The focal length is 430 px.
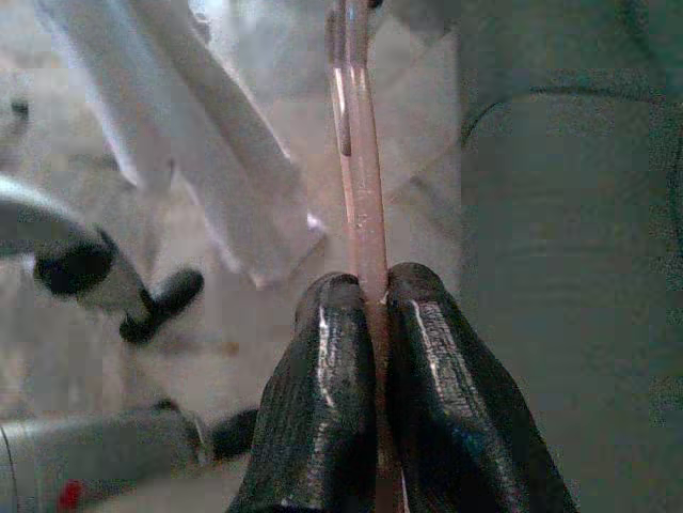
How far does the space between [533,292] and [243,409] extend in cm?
56.2

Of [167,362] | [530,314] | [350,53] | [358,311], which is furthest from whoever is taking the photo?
[167,362]

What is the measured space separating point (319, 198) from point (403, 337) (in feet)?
2.839

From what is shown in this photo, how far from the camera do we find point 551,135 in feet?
1.663

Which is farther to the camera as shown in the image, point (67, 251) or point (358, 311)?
point (67, 251)

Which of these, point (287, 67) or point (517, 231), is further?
point (287, 67)

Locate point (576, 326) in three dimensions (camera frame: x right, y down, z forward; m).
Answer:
(0.233, 0.075, 0.419)

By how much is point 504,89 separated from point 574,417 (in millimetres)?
409

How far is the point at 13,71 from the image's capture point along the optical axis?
3.629 ft

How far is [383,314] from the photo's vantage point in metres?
0.084

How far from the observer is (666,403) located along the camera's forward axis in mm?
386

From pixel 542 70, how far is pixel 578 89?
5.2cm

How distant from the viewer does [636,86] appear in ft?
1.733

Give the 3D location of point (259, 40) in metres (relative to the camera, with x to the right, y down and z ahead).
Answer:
(-0.214, -0.546, 1.097)

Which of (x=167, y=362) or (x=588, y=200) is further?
(x=167, y=362)

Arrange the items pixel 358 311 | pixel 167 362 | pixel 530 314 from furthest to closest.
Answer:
pixel 167 362, pixel 530 314, pixel 358 311

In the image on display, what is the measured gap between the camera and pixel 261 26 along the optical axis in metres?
1.114

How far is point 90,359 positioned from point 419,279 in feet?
3.054

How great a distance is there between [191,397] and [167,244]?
32.3cm

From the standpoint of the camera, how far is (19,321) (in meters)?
0.870

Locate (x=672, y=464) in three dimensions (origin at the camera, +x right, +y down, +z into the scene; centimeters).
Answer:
(28.6, 18.5, 36.5)

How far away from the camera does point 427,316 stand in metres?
0.069

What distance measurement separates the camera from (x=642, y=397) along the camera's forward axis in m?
0.387
